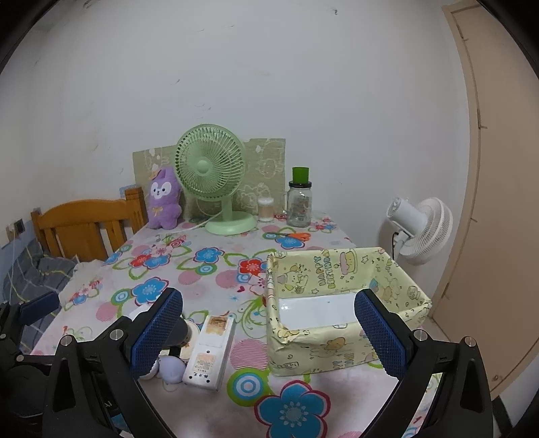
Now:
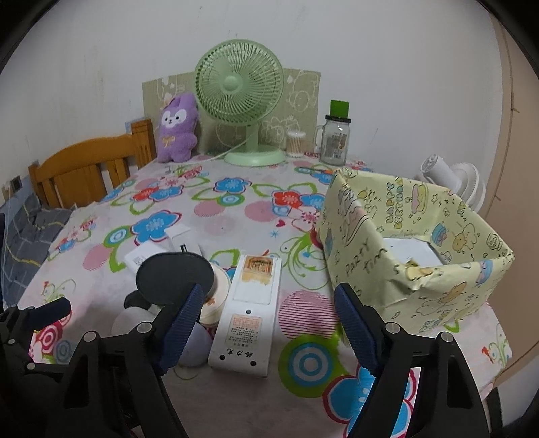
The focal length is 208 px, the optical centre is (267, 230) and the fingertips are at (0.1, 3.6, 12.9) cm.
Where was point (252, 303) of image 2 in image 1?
[210, 346]
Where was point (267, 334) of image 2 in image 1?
[218, 365]
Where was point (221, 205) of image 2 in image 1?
[199, 274]
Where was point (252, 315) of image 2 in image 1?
[210, 353]
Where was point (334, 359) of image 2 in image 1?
[264, 384]
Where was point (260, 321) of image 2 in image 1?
[215, 357]
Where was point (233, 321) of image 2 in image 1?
[198, 357]
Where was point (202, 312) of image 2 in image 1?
[181, 351]
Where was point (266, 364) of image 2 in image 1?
[216, 382]
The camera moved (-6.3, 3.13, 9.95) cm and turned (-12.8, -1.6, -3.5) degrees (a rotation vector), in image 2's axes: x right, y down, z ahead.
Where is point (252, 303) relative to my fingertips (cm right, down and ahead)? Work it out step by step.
In image 1: (210, 346)
Lens distortion: too large to triangulate
Estimated depth ≈ 16.7 cm
Right of the camera ≈ -1.3 cm
Down from the camera ≈ 6.1 cm
Offset = (right, down, depth) - fingertips = (-1.3, 6.1, 16.7) - (0.1, 3.6, 12.9) = (-1.4, 2.5, 3.8) cm
Between the fingers? no
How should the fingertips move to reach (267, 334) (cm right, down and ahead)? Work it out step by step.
In image 1: (218, 365)
Lens distortion: too large to triangulate
Estimated depth ≈ 14.4 cm
Right of the camera ≈ -0.1 cm
Down from the camera ≈ 7.9 cm
Offset = (right, down, depth) - fingertips = (-0.1, 7.9, 14.4) - (0.1, 3.6, 12.9) = (-0.2, 4.3, 1.5) cm
Between the fingers? no
